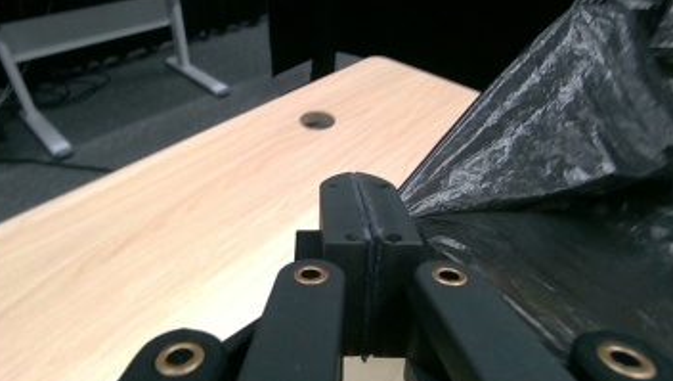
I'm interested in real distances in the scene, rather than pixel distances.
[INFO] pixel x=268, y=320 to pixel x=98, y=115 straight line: 2.0 meters.
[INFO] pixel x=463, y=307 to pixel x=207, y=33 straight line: 2.8 meters.
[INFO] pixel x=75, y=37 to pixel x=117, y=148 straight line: 0.6 meters.
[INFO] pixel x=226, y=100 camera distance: 1.9 meters.
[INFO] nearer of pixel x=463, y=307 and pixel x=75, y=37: Pixel x=463, y=307.
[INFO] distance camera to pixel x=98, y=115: 1.8 meters.
